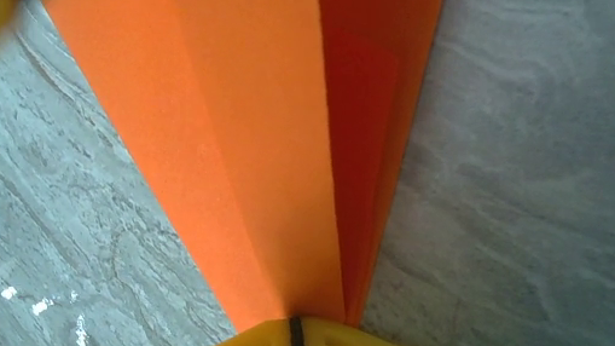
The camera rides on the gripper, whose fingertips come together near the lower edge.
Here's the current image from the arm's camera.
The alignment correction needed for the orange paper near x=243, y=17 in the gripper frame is 0.9 centimeters left and 6.1 centimeters up.
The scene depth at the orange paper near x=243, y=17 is 7.1 centimeters.
